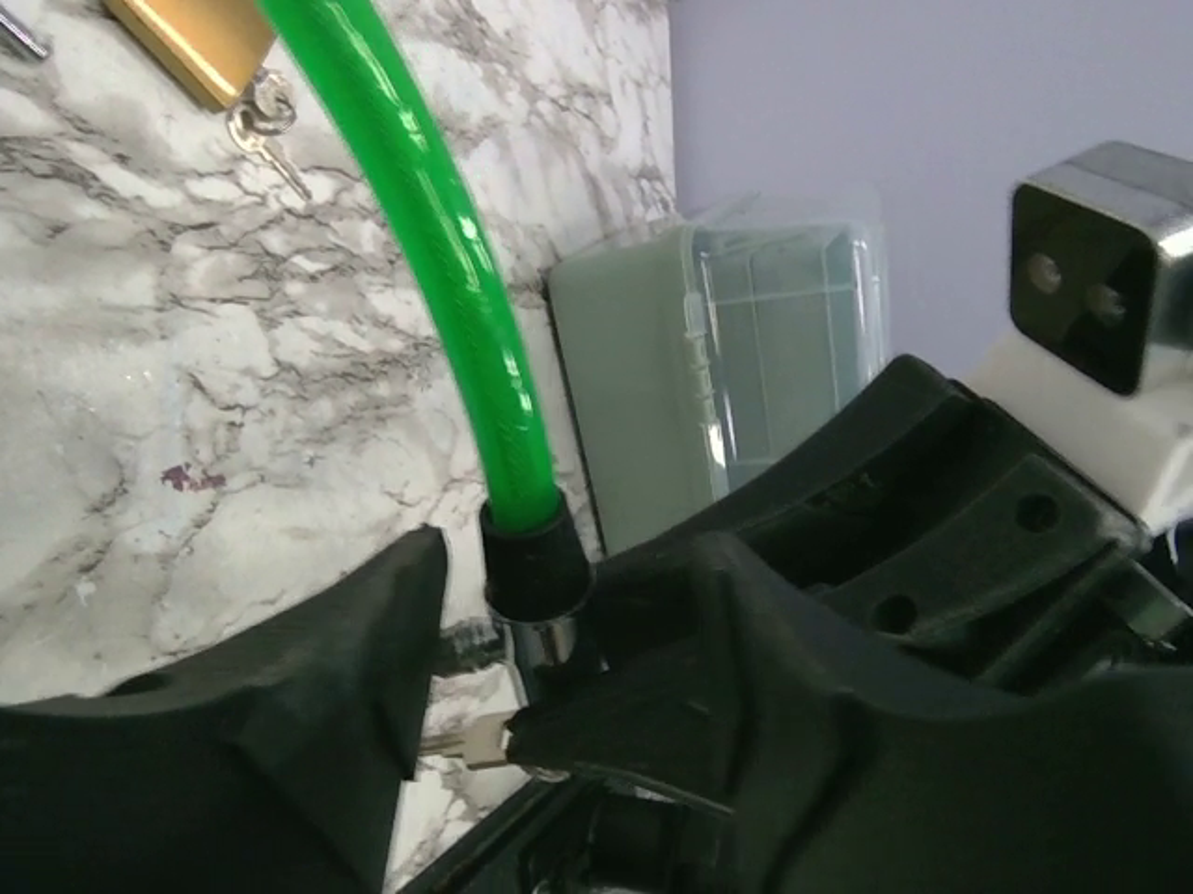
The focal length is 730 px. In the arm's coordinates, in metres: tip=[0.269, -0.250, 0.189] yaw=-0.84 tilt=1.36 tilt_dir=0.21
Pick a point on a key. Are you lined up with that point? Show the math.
Key: at (254, 144)
Where the gripper would land, going straight down: (47, 551)
Error right in the picture ≈ 0.057 m
Error up in the picture ≈ 0.161 m
Picture right, in the arm's axes = (cos(yaw), sin(yaw)) = (cos(-0.84), sin(-0.84)) = (0.667, -0.745)
Picture up, in the arm's axes = (-sin(yaw), cos(yaw)) = (0.745, 0.667)
Move = error right × picture right + error up × picture up = 0.057 × (0.667, -0.745) + 0.161 × (0.745, 0.667) = (0.158, 0.065) m
Goal = tip + move = (0.269, -0.250) + (0.158, 0.065) = (0.427, -0.185) m
Distance to move = √(0.158² + 0.065²) = 0.171 m
Lined up (within 0.02 m)? 0.171 ≥ 0.02, so no
